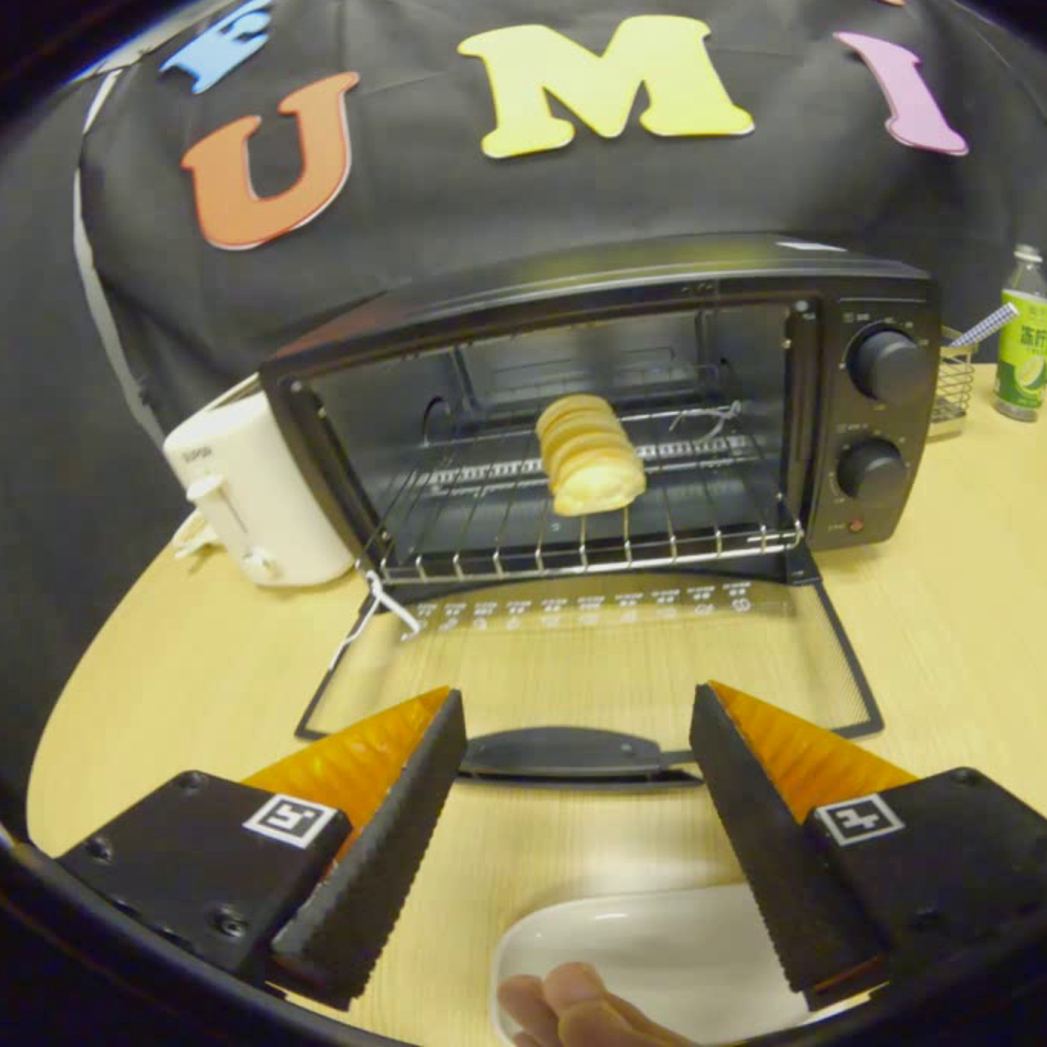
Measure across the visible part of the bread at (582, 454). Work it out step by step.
Real size ≈ 4.6 cm
Endpoints: (543, 462), (633, 444)
Apparent size = sqrt((633 - 543)^2 + (462 - 444)^2) = 92 px
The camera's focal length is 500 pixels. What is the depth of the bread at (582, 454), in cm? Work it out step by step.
Depth = focal length * real size / apparent size = 500 * 4.6 / 92 = 25.0 cm
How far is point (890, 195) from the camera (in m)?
0.421
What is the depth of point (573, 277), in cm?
19.3
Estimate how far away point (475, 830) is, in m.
0.174
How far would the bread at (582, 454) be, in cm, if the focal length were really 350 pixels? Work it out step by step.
Depth = focal length * real size / apparent size = 350 * 4.6 / 92 = 17.5 cm
